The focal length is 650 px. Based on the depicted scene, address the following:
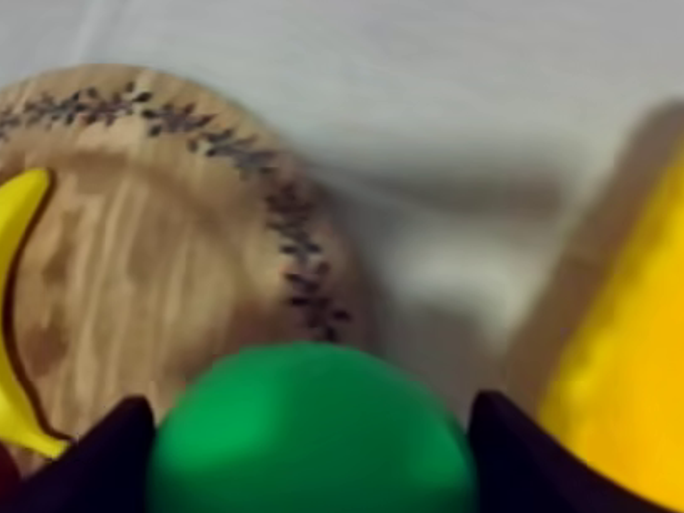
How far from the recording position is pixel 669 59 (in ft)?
1.03

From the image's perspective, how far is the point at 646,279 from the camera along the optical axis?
0.20m

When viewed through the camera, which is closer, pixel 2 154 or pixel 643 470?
pixel 643 470

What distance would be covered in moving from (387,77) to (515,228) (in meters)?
0.10

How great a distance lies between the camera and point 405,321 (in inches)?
12.08

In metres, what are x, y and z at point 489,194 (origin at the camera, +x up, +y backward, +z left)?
(0.030, -0.312, -0.072)

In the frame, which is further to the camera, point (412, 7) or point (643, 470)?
point (412, 7)

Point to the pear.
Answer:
(310, 465)

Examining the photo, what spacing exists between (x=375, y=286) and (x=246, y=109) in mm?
110

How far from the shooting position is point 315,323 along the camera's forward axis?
0.30 m

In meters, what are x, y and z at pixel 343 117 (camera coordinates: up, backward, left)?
(0.069, -0.319, -0.001)

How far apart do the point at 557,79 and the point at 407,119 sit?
8.3cm

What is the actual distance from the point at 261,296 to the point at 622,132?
0.20 metres

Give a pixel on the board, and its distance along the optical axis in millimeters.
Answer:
(178, 271), 310 millimeters

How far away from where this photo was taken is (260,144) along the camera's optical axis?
0.30 m

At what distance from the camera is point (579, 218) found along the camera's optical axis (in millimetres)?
308

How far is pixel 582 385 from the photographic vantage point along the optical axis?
19.7cm

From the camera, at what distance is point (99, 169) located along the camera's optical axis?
0.32 m
